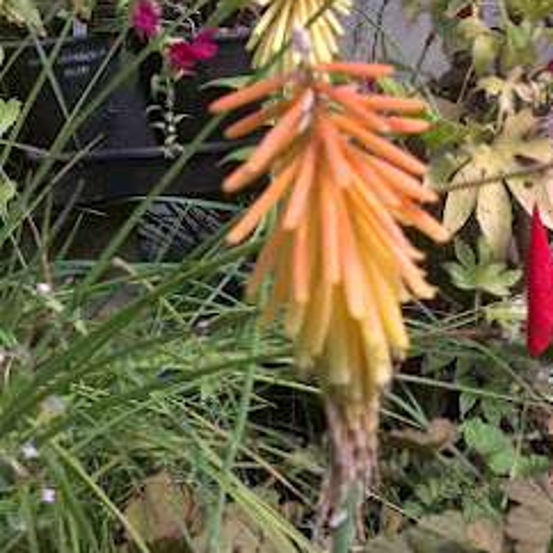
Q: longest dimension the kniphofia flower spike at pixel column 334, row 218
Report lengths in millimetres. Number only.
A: 107
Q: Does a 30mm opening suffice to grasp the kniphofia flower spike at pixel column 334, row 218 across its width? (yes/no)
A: No
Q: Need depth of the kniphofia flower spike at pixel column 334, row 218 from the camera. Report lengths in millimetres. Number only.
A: 655
